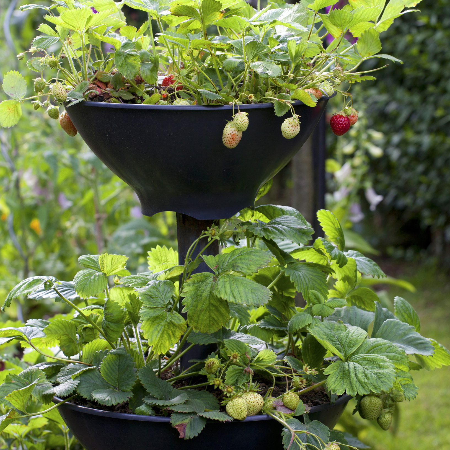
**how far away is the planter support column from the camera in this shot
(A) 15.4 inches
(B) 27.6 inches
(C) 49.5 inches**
C

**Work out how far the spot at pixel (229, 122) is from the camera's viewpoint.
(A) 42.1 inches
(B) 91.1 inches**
A

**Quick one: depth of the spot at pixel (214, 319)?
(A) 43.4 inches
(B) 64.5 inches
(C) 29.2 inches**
A

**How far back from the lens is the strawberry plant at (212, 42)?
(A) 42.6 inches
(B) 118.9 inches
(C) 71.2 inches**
A

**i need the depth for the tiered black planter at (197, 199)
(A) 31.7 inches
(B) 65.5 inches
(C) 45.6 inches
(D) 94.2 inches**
C

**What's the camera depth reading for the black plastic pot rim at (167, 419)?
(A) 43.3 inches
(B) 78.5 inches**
A

